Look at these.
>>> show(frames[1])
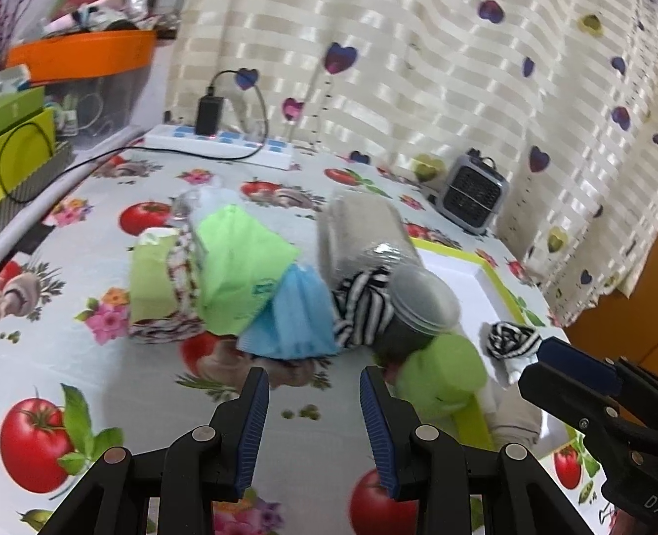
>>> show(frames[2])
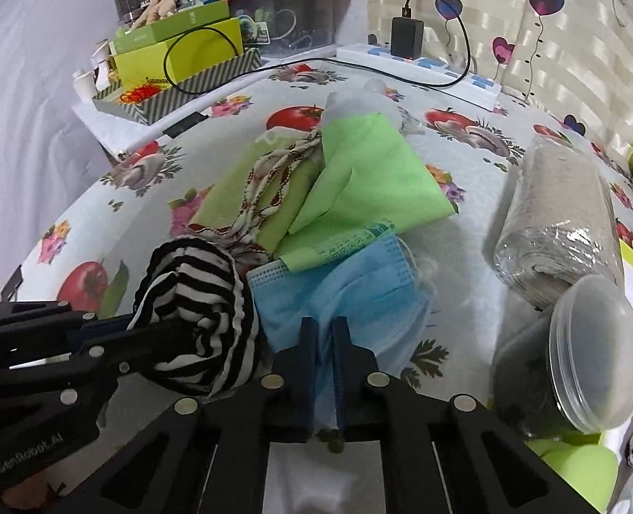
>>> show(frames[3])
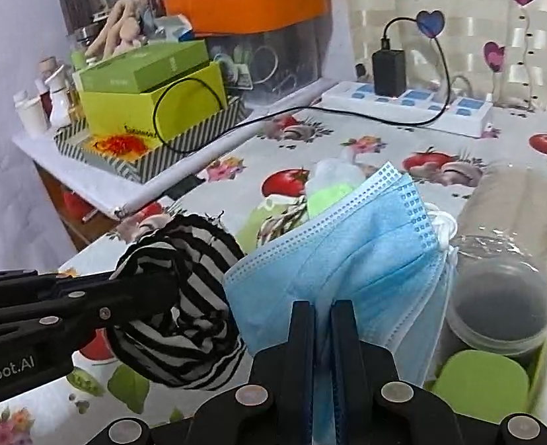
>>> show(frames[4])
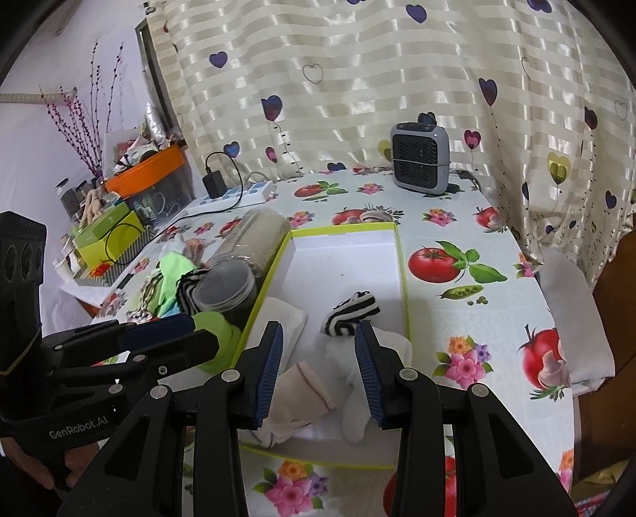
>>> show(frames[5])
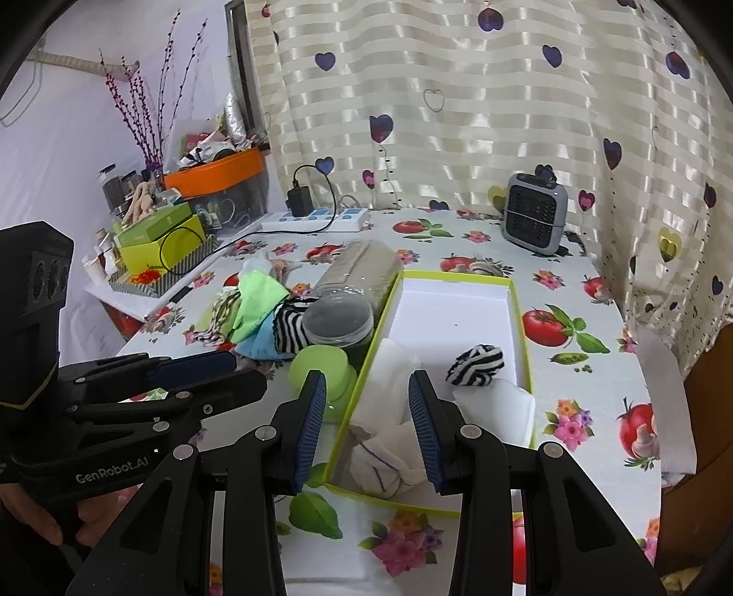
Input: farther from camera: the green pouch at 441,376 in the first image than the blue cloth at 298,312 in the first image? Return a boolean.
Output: false
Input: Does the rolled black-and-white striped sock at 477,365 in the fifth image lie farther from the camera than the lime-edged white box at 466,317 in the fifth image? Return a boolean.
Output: false
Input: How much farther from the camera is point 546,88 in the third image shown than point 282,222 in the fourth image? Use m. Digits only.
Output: 0.141
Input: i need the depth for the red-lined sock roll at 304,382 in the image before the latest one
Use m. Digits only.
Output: 0.159
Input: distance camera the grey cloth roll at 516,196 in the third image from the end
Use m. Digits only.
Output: 0.268
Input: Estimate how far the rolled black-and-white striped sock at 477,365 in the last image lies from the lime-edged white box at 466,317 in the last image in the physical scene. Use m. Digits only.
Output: 0.131
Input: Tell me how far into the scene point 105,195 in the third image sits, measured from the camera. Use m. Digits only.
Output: 0.541
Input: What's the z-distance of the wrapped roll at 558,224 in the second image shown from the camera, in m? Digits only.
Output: 0.096
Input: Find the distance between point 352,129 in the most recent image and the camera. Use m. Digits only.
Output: 0.544
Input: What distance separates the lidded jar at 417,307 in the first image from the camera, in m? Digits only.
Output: 0.223
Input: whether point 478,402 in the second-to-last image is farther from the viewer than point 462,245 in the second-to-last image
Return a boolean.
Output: false
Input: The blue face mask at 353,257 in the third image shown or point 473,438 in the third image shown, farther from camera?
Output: blue face mask at 353,257 in the third image shown
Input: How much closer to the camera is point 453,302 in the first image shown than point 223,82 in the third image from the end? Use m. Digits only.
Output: 0.465
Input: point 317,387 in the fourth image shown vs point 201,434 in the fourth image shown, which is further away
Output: point 317,387 in the fourth image shown
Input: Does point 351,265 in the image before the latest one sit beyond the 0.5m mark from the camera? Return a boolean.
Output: false
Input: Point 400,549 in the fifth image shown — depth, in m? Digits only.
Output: 0.149
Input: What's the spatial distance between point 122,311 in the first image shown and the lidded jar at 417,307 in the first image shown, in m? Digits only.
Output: 0.230
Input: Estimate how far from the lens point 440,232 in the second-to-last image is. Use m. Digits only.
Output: 0.327
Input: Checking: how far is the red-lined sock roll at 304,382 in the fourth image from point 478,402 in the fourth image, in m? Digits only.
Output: 0.124
